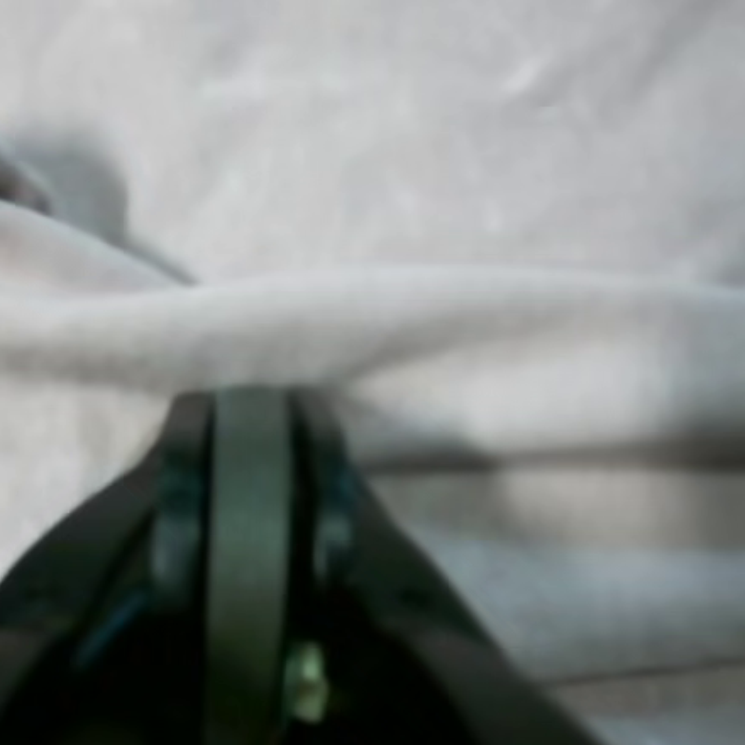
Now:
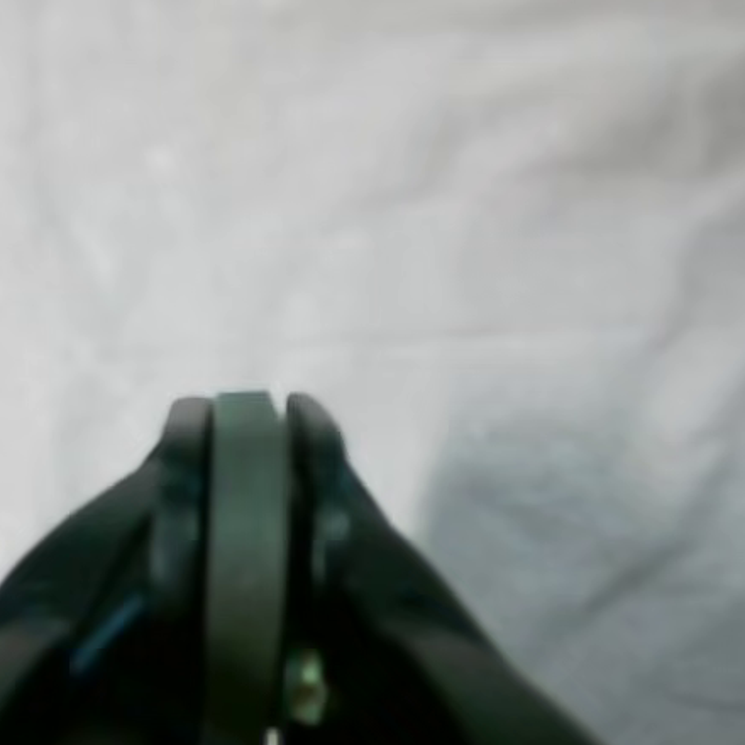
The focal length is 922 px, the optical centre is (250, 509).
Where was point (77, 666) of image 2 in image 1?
on the gripper
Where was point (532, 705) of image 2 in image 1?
on the gripper
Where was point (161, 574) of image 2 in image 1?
on the gripper
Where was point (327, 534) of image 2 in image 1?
on the gripper
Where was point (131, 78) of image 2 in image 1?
out of view
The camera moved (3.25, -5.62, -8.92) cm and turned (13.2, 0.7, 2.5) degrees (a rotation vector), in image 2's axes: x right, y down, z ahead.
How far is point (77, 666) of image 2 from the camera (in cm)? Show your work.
In image 1: it moves with the camera, so can't triangulate
Depth ~ 8.2 cm
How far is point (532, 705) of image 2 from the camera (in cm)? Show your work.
In image 1: it moves with the camera, so can't triangulate
Depth ~ 7.3 cm
